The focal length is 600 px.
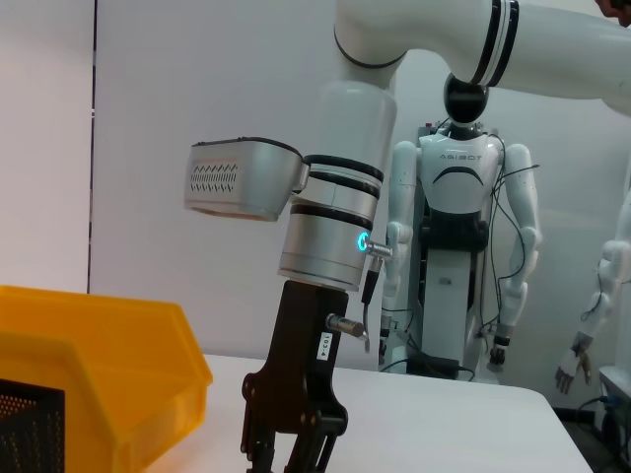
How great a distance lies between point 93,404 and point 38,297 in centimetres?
19.6

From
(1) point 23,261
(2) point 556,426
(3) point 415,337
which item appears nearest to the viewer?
(2) point 556,426

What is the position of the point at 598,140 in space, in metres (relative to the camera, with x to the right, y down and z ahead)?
(1.179, -0.403, 2.467)

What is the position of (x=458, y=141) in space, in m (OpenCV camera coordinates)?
(0.542, -0.354, 2.178)

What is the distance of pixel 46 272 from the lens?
745 mm

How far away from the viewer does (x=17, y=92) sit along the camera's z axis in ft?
2.216

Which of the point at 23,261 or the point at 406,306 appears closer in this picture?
the point at 23,261

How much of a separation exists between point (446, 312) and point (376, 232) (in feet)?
5.845

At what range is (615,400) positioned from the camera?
242.6cm

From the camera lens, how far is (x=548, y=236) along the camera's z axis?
2.548 meters

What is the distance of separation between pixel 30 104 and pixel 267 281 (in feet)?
1.151

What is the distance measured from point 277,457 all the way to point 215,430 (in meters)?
0.078

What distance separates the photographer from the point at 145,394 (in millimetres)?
503

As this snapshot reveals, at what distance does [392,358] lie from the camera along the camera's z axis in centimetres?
253.8

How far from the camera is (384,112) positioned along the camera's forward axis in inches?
15.80

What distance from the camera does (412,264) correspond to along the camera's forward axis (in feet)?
8.363

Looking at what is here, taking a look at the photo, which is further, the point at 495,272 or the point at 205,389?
the point at 495,272

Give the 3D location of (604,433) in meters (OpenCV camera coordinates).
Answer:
(1.198, 0.787, 2.456)

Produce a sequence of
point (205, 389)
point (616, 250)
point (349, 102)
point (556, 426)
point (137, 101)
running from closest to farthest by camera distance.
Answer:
1. point (349, 102)
2. point (205, 389)
3. point (556, 426)
4. point (137, 101)
5. point (616, 250)

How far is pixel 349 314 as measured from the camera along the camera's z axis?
0.777m

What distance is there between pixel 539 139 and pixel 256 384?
7.778 ft

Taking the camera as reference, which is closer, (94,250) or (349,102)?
(349,102)

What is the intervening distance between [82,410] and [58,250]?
0.433m
